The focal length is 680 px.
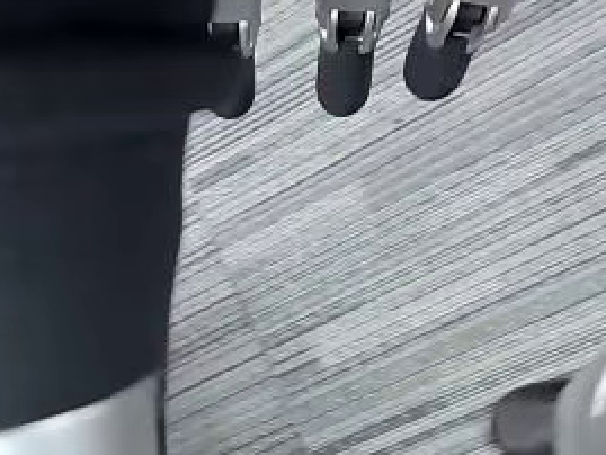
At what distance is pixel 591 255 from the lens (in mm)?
531

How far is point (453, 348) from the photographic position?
1.767ft

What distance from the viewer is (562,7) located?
568 mm

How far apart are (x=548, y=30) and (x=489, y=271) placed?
19.7 centimetres

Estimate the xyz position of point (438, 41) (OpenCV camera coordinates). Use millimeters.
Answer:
(33, -45, 173)

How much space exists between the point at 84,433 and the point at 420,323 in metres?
0.514

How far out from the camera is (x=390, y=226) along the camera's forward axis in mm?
567

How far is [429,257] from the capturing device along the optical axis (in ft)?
1.823

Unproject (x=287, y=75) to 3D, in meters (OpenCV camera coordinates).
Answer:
(-0.015, -0.135, 0.613)

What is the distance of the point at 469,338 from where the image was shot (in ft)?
1.763

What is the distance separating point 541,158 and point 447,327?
0.150 metres

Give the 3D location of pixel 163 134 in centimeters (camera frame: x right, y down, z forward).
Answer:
(-1.1, -0.8, 5.4)

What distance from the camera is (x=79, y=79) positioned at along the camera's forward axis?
0.146 ft

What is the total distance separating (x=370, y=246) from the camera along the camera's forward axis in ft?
1.860

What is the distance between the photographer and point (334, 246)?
57.4 centimetres

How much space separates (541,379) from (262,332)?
0.723 ft

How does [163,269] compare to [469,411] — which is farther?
[469,411]

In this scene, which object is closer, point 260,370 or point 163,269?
point 163,269

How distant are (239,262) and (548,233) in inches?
9.78

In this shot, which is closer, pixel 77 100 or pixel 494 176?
pixel 77 100

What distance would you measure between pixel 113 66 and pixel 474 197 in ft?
1.740
